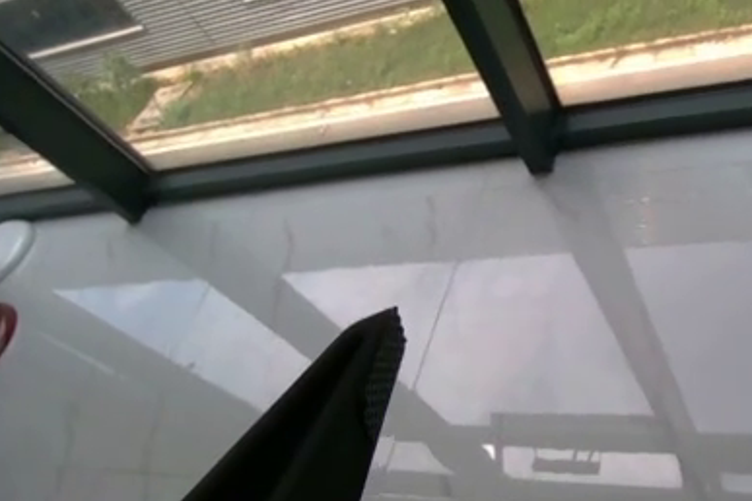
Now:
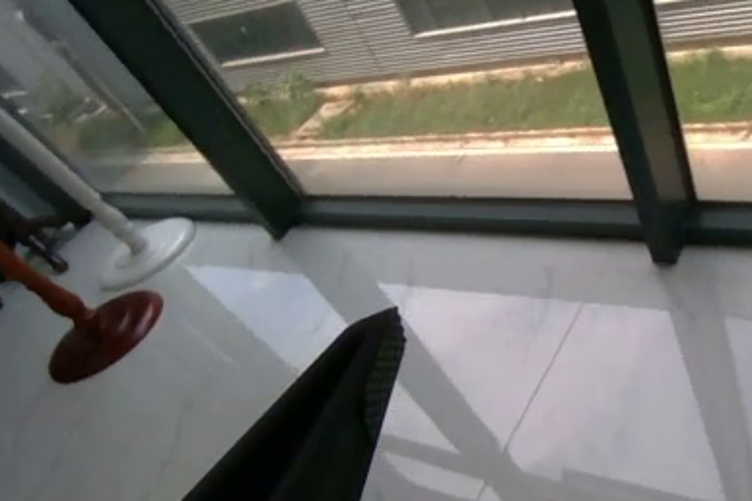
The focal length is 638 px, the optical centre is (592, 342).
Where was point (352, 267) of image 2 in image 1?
[223, 238]
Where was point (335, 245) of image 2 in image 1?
[199, 218]
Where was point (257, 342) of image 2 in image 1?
[139, 330]
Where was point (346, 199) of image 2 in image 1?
[207, 164]
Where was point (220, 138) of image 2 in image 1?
[38, 113]
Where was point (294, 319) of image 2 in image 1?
[176, 298]
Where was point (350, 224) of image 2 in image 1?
[217, 190]
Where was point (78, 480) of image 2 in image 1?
out of view
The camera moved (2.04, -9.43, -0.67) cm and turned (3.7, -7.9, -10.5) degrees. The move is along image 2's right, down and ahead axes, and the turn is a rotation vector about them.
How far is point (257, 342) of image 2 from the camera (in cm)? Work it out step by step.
Match in image 1: (139, 330)
Lens distortion: small
With the camera's turn undone = (139, 330) rotated by (-3.7, 7.9, 10.5) degrees = (266, 302)
Disparity in y = 302 - 342 = -40 px
Pixels from centre = 302 - 342 = -40 px
Depth = (focal length × move down - pixels from centre × move ahead) / disparity = (638 × (-9.43) - (-40) × (-0.67)) / (-40) = (-6016.34 - 26.8) / (-40) = -6043.14 / (-40) = 151.1 cm
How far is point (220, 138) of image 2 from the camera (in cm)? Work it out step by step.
Match in image 1: (38, 113)
Lens distortion: small
With the camera's turn undone = (38, 113) rotated by (-3.7, 7.9, 10.5) degrees = (226, 100)
Disparity in y = 100 - 138 = -38 px
Pixels from centre = 100 - 342 = -242 px
Depth = (focal length × move down - pixels from centre × move ahead) / disparity = (638 × (-9.43) - (-242) × (-0.67)) / (-38) = (-6016.34 - 162.14) / (-38) = -6178.48 / (-38) = 162.6 cm
